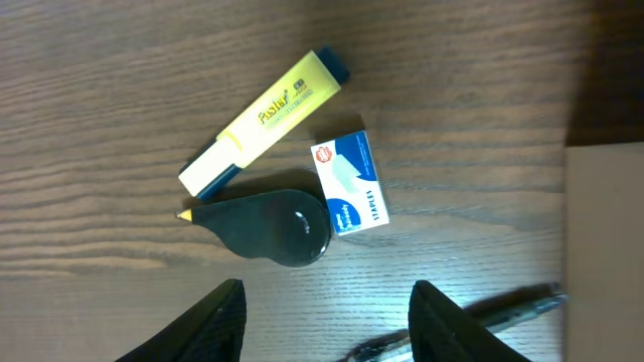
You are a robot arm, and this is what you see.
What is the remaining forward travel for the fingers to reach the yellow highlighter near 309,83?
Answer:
0.11 m
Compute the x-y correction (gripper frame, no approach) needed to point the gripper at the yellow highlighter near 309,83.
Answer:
left by 0.01 m; up by 0.04 m
